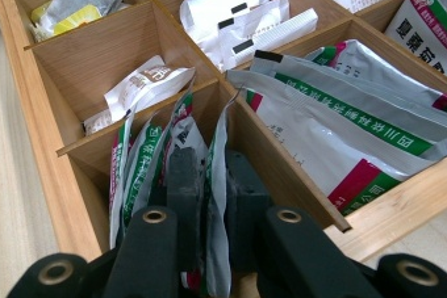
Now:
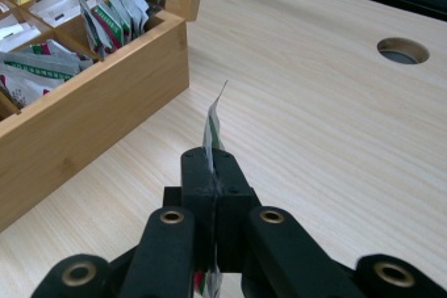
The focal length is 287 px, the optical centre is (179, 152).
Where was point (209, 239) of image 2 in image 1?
on the gripper
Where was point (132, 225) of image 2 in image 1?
out of view
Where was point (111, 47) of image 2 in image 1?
out of view
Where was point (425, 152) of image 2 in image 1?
out of view
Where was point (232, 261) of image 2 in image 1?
on the gripper
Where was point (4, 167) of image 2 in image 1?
out of view
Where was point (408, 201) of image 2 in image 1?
out of view
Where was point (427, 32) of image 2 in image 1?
out of view
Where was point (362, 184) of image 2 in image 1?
out of view
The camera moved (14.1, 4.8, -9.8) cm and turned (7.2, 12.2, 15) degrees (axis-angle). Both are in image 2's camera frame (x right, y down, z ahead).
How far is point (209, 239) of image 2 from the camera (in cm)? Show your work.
Same point in image 1: it moves with the camera, so can't triangulate
Estimated depth ≈ 8.2 cm
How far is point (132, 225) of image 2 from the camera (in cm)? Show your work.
Same point in image 1: out of view, so can't triangulate
Estimated depth ≈ 21.4 cm
